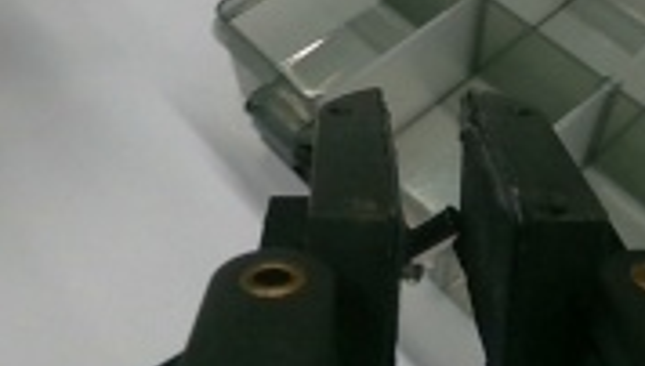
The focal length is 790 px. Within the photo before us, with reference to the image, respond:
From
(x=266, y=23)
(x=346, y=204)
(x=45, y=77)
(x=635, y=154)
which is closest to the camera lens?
(x=346, y=204)

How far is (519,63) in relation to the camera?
23.7 cm

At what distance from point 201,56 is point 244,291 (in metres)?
0.219

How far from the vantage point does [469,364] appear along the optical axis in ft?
0.705

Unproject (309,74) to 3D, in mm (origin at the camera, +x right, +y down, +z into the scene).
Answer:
(-4, -37, 268)

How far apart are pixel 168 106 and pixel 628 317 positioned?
0.219 metres

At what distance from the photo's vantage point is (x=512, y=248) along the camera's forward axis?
2.96 inches

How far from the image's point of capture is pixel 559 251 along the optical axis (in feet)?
0.244

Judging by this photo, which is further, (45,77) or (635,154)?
(45,77)

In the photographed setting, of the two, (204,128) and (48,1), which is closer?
(204,128)

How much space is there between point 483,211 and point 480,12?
16.1 centimetres

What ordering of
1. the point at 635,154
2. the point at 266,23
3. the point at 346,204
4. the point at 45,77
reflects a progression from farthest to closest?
the point at 45,77
the point at 266,23
the point at 635,154
the point at 346,204

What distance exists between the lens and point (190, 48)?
0.917ft

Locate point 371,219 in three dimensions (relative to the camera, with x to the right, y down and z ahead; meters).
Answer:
(0.005, 0.003, 0.075)

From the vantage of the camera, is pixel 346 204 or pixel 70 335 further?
pixel 70 335

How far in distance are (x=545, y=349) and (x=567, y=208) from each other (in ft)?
0.046

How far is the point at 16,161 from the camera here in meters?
0.260

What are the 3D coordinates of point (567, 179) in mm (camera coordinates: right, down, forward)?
(25, 0, 80)

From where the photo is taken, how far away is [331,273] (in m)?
0.071

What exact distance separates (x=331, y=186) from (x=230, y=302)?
0.018 meters

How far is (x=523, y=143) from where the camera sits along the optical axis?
0.088 m

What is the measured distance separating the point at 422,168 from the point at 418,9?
0.057 meters

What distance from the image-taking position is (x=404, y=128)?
0.254 m
